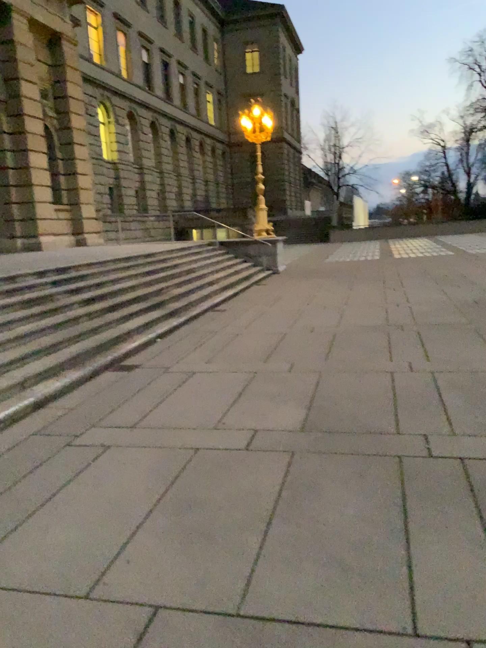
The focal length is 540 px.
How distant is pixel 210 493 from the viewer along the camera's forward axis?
11.2 feet

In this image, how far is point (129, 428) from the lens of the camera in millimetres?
4613

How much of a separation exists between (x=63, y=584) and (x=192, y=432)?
192cm

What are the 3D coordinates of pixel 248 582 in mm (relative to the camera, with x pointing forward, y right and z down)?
(2537, 29, 1250)

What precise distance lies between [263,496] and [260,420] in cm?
131

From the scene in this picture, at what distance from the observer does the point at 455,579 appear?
2465 mm

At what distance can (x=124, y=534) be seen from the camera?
3.02m

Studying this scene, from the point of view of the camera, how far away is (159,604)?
243 centimetres

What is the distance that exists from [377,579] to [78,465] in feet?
7.70

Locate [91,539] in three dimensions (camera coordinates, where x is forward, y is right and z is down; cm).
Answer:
(299, -84, 123)

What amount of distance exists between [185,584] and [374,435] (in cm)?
206

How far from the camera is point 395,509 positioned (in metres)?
3.09

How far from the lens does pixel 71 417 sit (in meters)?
4.90

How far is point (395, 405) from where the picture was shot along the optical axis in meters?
4.72

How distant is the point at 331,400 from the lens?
499 centimetres

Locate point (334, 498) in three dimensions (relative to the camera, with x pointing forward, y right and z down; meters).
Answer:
(3.25, 0.56, 1.10)
